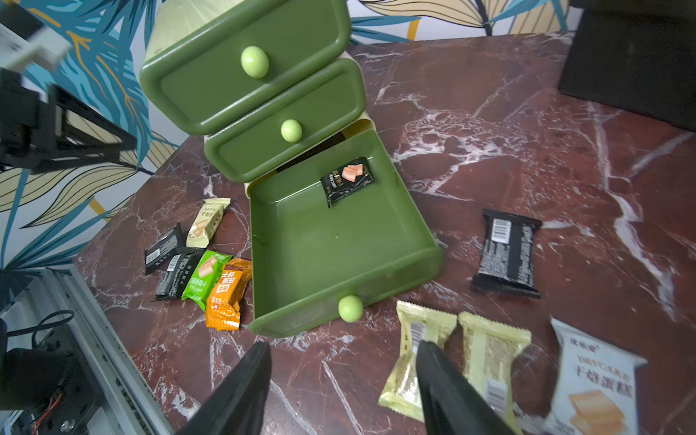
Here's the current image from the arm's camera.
From the viewpoint of this photo, the surface at x=74, y=71 is 49.4cm away.
From the viewpoint of this photo, the surface at x=414, y=294 is 26.2cm away.
From the viewpoint of this photo, the surface at x=548, y=109 is 32.5cm away.
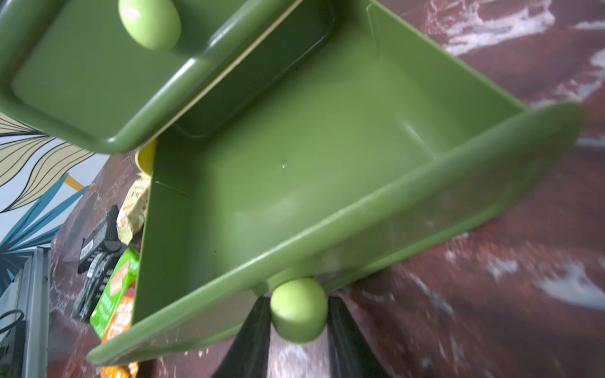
From the viewpoint of this photo, the surface at x=76, y=37 is 10.1cm away.
From the viewpoint of this photo, the surface at x=316, y=180 is 13.5cm away.
From the viewpoint of this photo, the surface at x=440, y=250 is 10.3cm away.
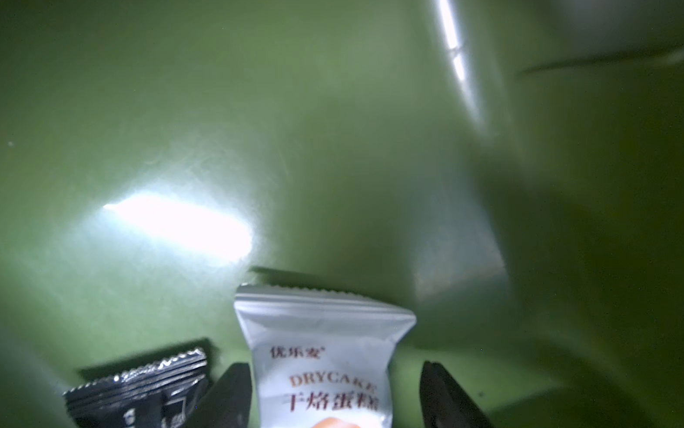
From the viewpoint of this photo, the surface at x=98, y=149 is 8.3cm away.
From the viewpoint of this photo, the surface at x=430, y=187 is 8.9cm away.
From the viewpoint of this photo, the surface at x=310, y=297 is 9.2cm away.
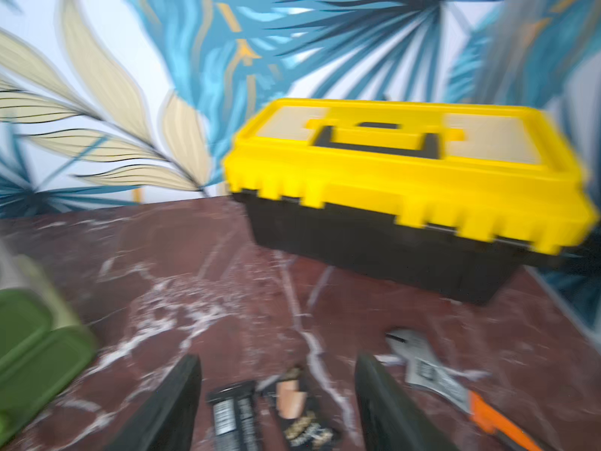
From the viewpoint of this photo, the surface at x=553, y=129 is 27.0cm away.
From the viewpoint of this photo, the surface at x=168, y=127 is 44.7cm away.
From the viewpoint of this photo, the surface at x=436, y=398 is 27.6cm away.
